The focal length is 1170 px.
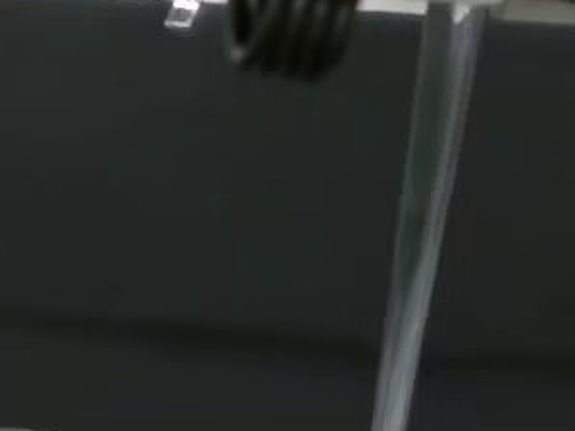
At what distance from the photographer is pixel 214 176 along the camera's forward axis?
0.69m

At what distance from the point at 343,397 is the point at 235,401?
5.0 centimetres

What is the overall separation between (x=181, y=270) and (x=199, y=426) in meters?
0.11

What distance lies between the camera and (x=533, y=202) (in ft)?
2.17

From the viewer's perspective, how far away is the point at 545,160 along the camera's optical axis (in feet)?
2.28

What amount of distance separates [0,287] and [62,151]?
0.396 feet

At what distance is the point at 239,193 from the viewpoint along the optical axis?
2.207 feet

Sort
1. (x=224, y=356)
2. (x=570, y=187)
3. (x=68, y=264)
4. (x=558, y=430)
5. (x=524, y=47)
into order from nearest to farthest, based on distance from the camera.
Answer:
(x=558, y=430) → (x=224, y=356) → (x=68, y=264) → (x=570, y=187) → (x=524, y=47)

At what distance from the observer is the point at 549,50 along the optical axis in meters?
0.80

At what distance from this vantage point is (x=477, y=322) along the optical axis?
58.7 centimetres

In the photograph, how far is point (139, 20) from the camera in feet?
2.73

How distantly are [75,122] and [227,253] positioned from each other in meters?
0.16

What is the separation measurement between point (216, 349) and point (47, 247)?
0.401 feet

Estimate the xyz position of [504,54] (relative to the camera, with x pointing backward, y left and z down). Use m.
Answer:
(-0.791, -0.148, -0.110)

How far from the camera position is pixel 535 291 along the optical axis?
604 mm

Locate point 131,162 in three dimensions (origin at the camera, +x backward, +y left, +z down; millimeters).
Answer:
(-697, 91, -31)

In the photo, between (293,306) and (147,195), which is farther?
(147,195)

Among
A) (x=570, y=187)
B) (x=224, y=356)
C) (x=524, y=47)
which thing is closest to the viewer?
(x=224, y=356)

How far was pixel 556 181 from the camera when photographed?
677mm

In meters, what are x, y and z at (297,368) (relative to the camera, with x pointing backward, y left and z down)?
(-0.565, -0.005, 0.073)

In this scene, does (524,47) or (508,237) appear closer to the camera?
(508,237)

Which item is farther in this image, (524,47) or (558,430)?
(524,47)

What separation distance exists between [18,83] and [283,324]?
0.28m
